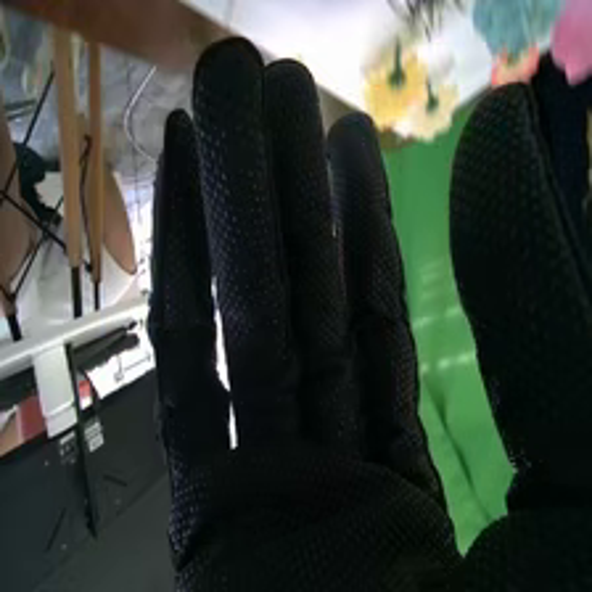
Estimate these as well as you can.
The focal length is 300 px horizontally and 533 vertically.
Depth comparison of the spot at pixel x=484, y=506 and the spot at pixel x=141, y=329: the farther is the spot at pixel x=484, y=506.
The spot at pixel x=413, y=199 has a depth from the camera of 130cm.
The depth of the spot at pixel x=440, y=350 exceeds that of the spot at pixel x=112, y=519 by 64cm.
